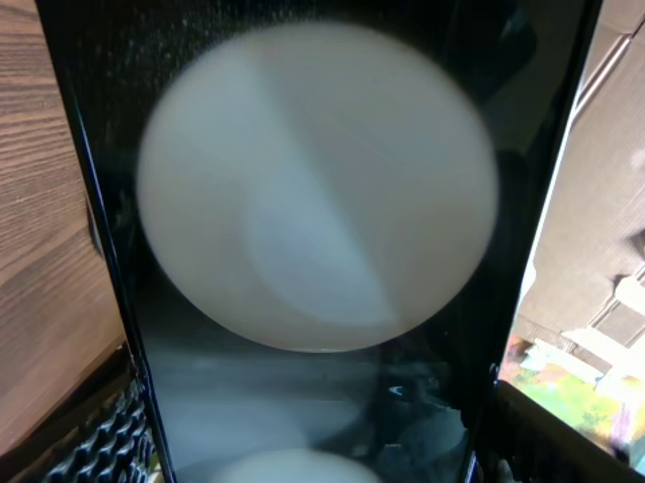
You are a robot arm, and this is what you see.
Input: In this image, which is closer: pixel column 180, row 337 or pixel column 547, row 353?
Output: Pixel column 180, row 337 is nearer.
Input: How far is pixel column 233, row 250 away from pixel column 180, row 337 (inches)?
Output: It's about 0.8 inches.
Input: What's the distance to pixel column 278, row 116 from the camera position (inches)?
Output: Roughly 2.5 inches.
Input: i need the depth for pixel column 55, row 256
In inches, please.
Output: 10.3 inches.
Input: Need to know if pixel column 159, row 108 is further from the camera than pixel column 436, row 400. Return a boolean.
Output: False
Input: Estimate the distance between the camera and pixel column 233, row 250. In inches, please.
Output: I'd say 2.9 inches.
